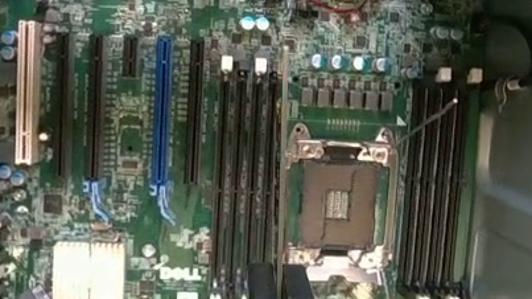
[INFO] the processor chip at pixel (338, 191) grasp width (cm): 4.8
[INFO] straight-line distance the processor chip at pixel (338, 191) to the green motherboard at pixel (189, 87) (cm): 11.8
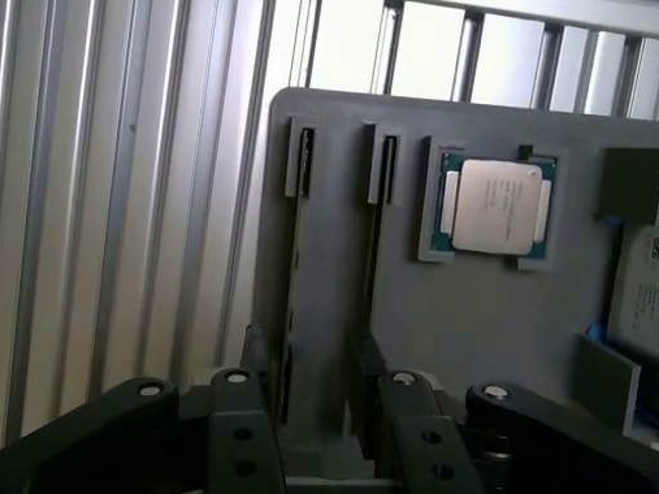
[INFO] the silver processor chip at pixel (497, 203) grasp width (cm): 3.7
